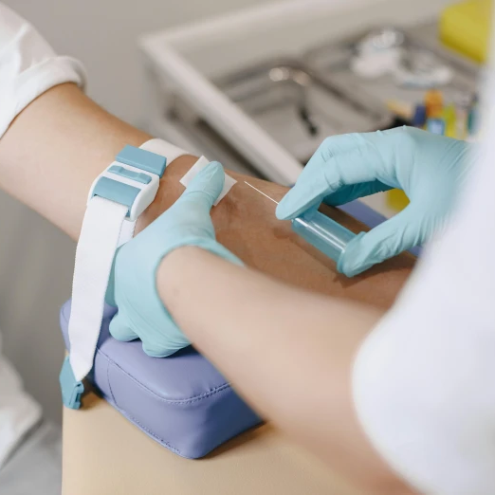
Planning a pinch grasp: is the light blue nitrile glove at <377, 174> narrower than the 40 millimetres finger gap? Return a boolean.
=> False
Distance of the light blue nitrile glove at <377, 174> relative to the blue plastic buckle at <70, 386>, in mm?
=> 284 millimetres
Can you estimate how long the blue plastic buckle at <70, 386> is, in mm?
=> 40 millimetres
